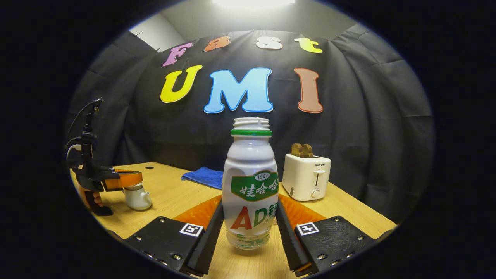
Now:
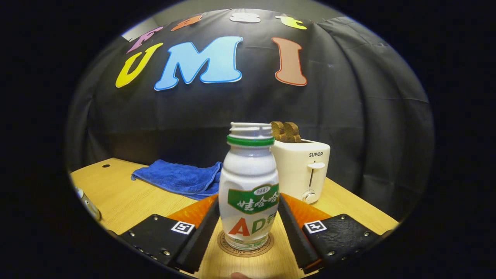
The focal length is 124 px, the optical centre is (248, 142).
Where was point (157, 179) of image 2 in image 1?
[207, 180]
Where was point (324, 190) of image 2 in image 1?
[330, 193]
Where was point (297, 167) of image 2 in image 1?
[306, 173]
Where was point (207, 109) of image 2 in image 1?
hidden
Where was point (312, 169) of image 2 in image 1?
[317, 174]
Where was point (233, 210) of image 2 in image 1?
moved
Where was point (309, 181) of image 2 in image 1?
[315, 183]
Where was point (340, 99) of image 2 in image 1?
[349, 121]
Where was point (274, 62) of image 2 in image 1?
[297, 92]
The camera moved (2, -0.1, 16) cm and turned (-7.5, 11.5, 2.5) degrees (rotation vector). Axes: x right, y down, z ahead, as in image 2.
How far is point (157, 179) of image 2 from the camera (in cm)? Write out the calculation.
Match in image 1: (207, 180)
Lens distortion: too large to triangulate
Depth by eye: about 28.2 cm
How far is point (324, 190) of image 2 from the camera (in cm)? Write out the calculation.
Match in image 1: (330, 193)
Lens distortion: too large to triangulate
Depth by eye: about 29.9 cm
